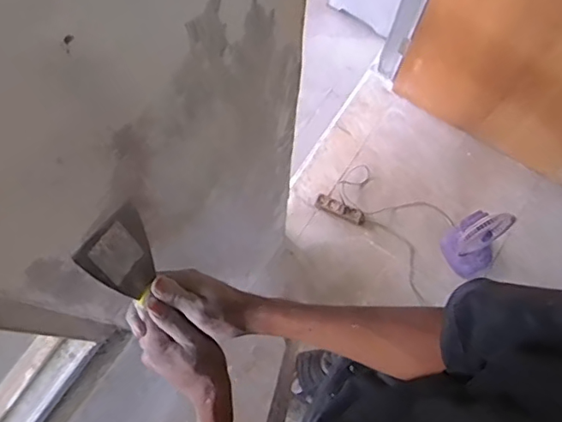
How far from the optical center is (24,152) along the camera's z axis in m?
0.321

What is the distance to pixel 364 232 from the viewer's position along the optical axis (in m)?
1.743

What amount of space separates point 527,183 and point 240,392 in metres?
1.176

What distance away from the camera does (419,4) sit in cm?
149.7

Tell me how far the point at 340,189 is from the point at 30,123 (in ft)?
4.962

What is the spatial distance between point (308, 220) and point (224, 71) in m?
1.275

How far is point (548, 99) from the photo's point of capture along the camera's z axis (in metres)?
1.505

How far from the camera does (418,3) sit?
4.913ft

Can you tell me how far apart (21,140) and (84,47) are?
0.210ft

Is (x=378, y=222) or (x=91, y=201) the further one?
(x=378, y=222)

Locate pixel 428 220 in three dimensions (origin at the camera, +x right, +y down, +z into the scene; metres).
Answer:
(0.484, 0.029, 1.759)

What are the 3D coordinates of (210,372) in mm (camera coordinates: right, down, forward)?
(-71, 163, 545)

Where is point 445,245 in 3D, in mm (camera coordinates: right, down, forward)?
(535, 113, 1750)

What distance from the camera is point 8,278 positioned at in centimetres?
38.0

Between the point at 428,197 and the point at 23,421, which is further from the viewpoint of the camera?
the point at 428,197

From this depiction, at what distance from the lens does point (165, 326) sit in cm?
53.2

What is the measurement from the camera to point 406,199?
178.1 cm

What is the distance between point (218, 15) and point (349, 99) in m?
1.529

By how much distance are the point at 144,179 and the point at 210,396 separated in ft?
0.735

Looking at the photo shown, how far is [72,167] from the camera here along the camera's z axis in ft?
1.230

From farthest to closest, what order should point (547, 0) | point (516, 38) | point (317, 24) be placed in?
point (317, 24) → point (516, 38) → point (547, 0)

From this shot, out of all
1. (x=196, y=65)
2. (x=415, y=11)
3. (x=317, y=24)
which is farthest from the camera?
(x=317, y=24)
